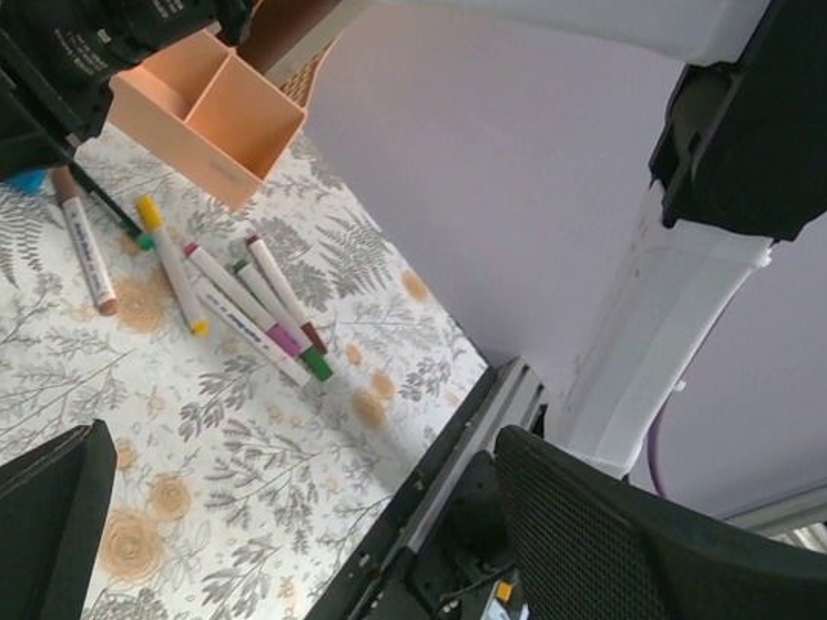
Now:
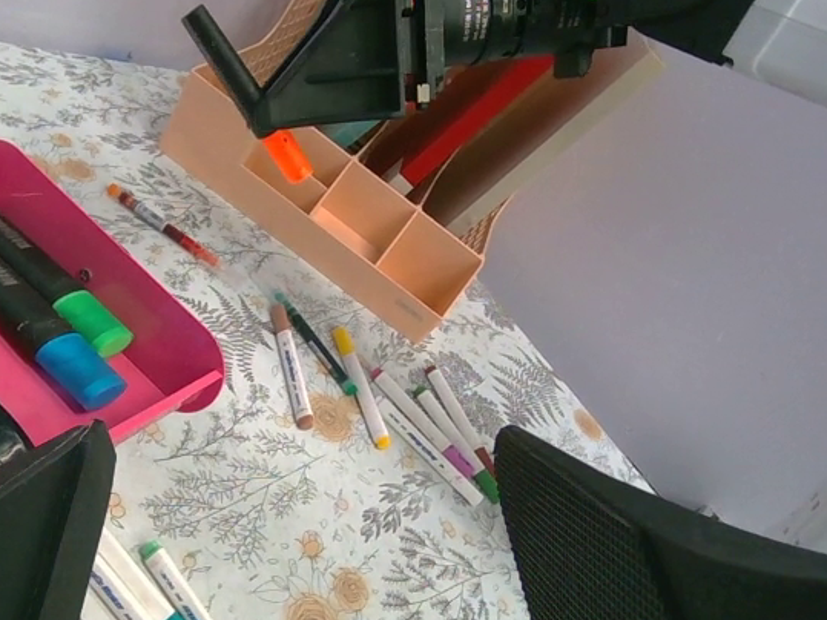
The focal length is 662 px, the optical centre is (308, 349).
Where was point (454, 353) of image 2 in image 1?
[279, 219]
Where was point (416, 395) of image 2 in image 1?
[237, 270]
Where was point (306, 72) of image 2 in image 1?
out of view
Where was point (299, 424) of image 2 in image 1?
[103, 310]
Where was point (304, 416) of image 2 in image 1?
[107, 301]
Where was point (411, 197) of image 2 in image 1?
[224, 37]
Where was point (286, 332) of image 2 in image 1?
[74, 201]
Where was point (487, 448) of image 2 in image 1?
[314, 322]
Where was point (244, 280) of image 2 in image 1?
hidden
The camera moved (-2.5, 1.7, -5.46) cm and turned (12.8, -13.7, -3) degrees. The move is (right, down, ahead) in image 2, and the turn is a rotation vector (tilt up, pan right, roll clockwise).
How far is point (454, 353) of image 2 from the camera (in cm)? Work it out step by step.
In image 1: (279, 219)
Lens distortion: small
Corrected for the turn = (279, 219) rotated by (-12.8, 13.7, 3) degrees = (442, 371)
Parallax in y = 371 - 353 = 18 px
Pixels from centre = 371 - 349 = 22 px
Depth = (focal length * move down - pixels from centre * move ahead) / parallax = (662 * 1.7 - 22 * (-5.46)) / 18 = (1125.4 - (-120.12)) / 18 = 1245.52 / 18 = 69.2 cm
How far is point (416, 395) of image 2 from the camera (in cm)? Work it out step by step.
In image 1: (237, 270)
Lens distortion: small
Corrected for the turn = (237, 270) rotated by (-12.8, 13.7, 3) degrees = (397, 420)
Parallax in y = 420 - 395 = 25 px
Pixels from centre = 420 - 349 = 71 px
Depth = (focal length * move down - pixels from centre * move ahead) / parallax = (662 * 1.7 - 71 * (-5.46)) / 25 = (1125.4 - (-387.66)) / 25 = 1513.06 / 25 = 60.5 cm
